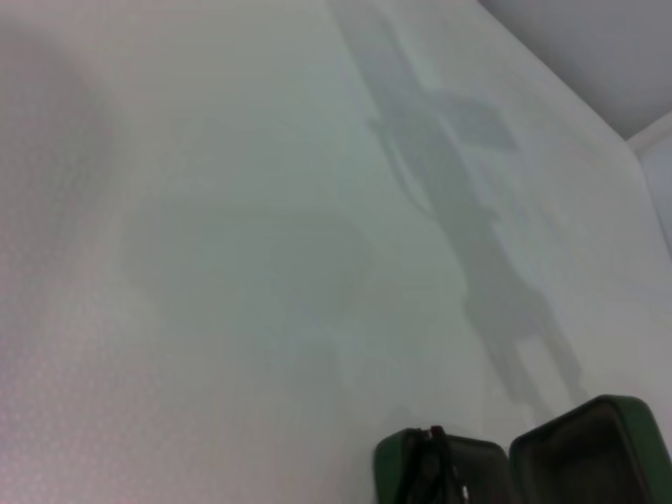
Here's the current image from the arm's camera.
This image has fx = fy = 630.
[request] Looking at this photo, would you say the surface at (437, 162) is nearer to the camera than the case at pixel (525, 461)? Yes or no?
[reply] no
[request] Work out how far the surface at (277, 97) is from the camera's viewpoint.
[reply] 0.30 m
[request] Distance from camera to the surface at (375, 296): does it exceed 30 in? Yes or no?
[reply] no
